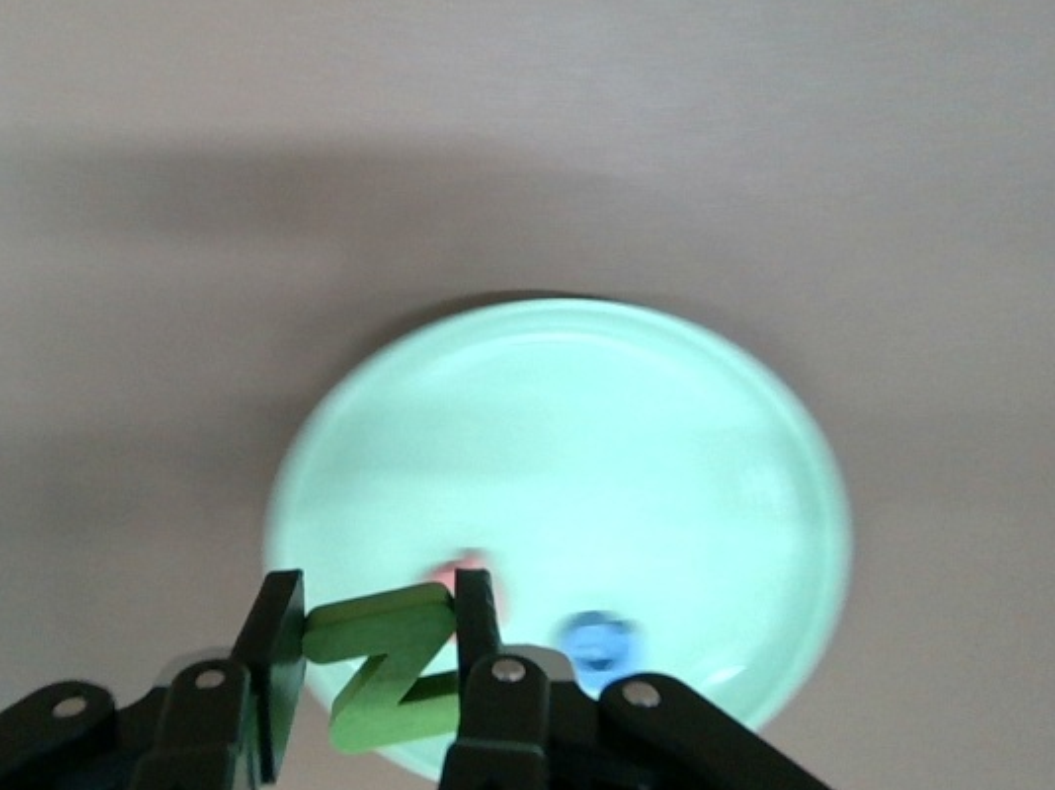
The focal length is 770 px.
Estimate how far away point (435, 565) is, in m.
0.293
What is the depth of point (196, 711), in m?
0.108
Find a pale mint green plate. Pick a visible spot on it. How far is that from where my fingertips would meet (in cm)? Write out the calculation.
Where the fingertips would meet: at (377, 611), depth: about 16.4 cm
Pale mint green plate: at (635, 473), depth: about 28.0 cm
Ahead = object depth - fingertip depth = 28.0 - 16.4 = 11.6 cm
Right of the fingertips: about 8.7 cm
Down from the fingertips: about -0.8 cm
Total distance = sqrt(ahead^2 + right^2 + down^2) = sqrt(11.6^2 + 8.7^2 + (-0.8)^2) = 14.5 cm
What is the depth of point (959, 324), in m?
0.263
